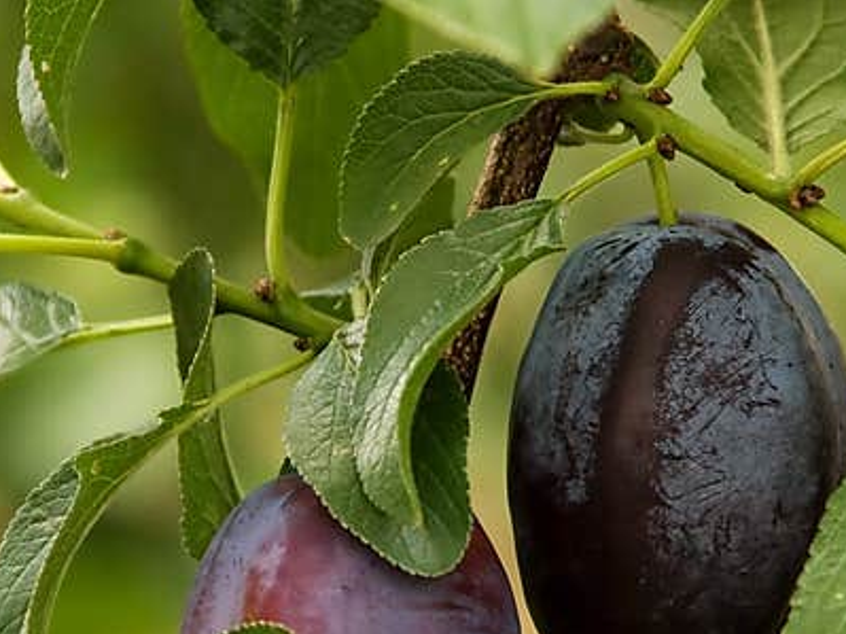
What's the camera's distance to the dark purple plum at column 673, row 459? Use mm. 368 mm
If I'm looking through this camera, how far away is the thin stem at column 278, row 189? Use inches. 15.7 in
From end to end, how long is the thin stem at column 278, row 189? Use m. 0.023 m
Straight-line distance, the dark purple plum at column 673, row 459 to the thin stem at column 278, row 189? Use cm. 5.9 cm
